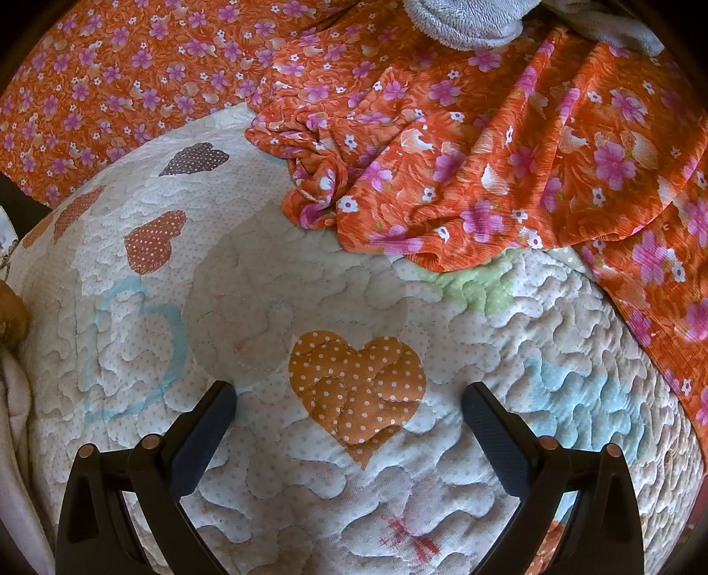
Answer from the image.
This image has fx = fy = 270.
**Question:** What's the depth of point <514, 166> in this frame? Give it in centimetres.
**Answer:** The distance from the camera to point <514, 166> is 15.1cm.

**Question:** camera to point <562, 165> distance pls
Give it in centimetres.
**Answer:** Relative to the camera, point <562, 165> sits at a depth of 12.9cm.

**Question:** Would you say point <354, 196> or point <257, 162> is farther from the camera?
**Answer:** Out of point <354, 196> and point <257, 162>, the one further from the camera is point <257, 162>.

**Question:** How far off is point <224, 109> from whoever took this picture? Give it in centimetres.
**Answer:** The camera sees point <224, 109> at a depth of 33.4cm.

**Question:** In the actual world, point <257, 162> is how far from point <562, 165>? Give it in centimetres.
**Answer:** From point <257, 162> to point <562, 165> it is 25.5cm.

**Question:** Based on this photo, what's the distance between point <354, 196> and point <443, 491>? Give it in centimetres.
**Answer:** distance from point <354, 196> to point <443, 491> is roughly 17.2cm

